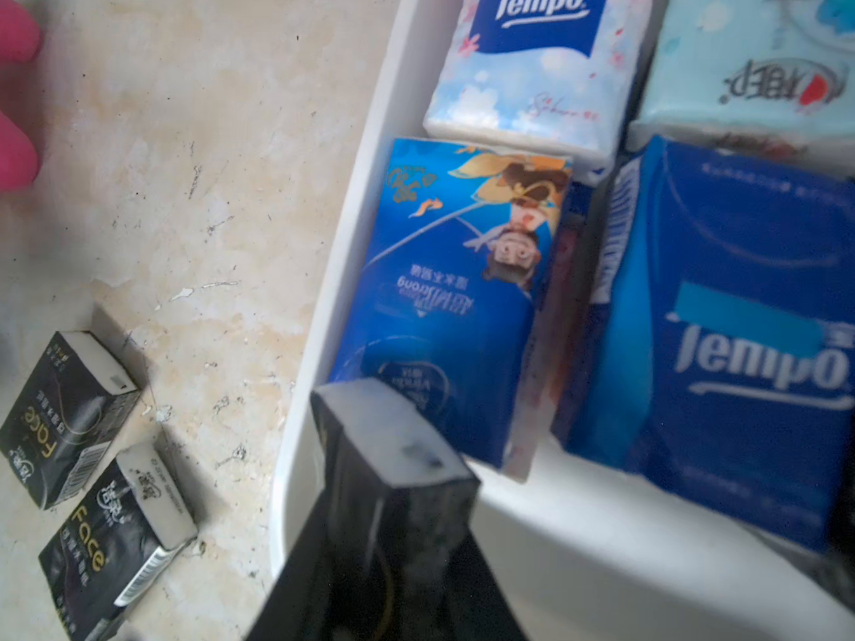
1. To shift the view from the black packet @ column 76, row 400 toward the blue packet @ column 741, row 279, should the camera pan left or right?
Right
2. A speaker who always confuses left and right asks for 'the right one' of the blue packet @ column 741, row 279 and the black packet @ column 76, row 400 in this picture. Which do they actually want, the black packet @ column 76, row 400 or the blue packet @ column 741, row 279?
The black packet
